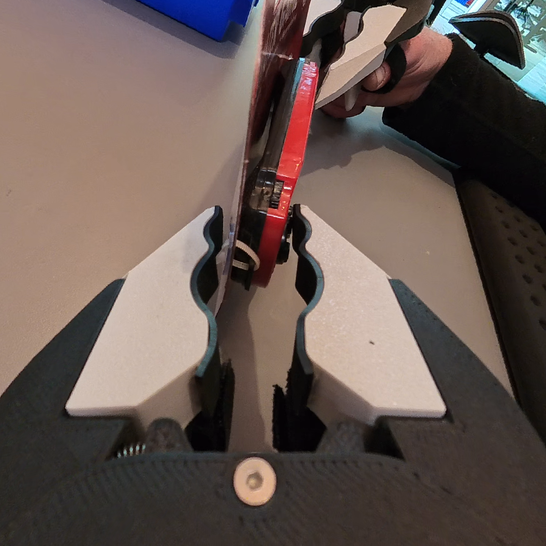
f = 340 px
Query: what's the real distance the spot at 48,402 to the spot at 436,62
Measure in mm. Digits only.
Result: 386
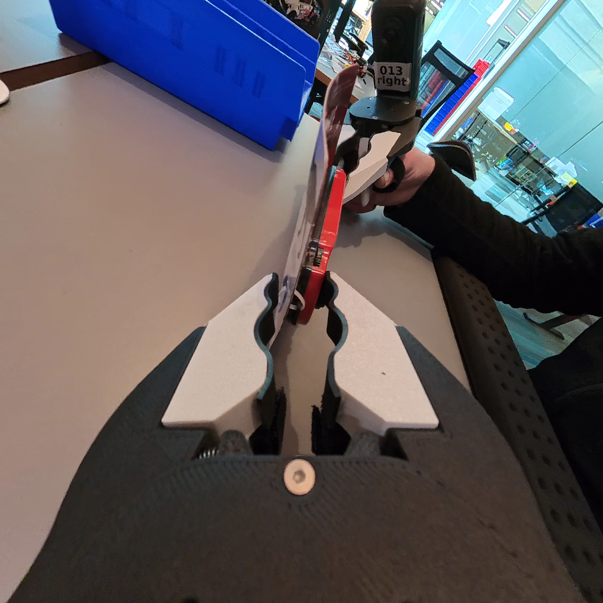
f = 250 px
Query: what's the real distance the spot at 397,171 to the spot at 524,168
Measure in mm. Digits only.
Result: 5072
